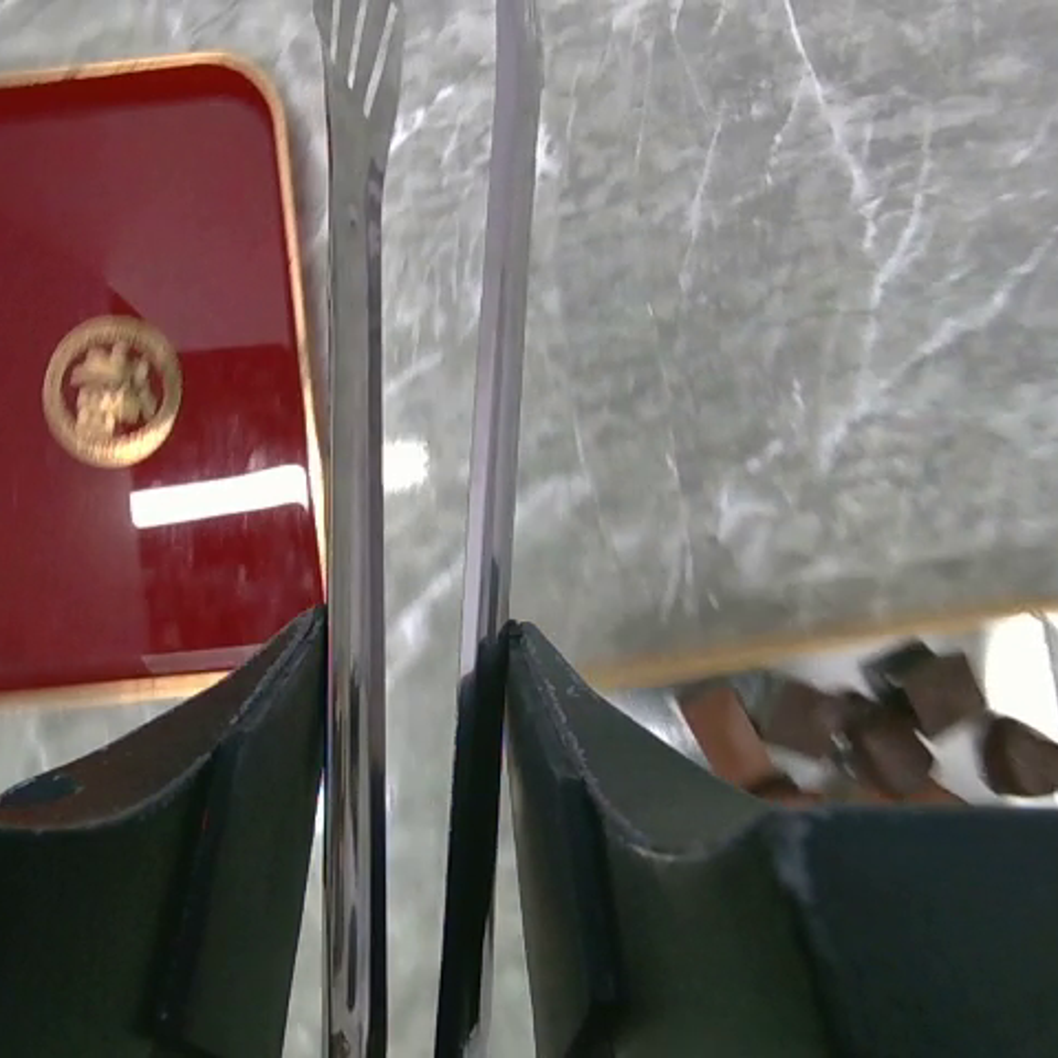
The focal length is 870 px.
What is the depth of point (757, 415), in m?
0.343
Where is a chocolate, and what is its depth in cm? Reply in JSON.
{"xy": [1021, 761], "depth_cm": 32.8}
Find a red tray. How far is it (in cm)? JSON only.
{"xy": [106, 483], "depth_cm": 34.4}
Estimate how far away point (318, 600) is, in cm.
34.2
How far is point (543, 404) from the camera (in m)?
0.344
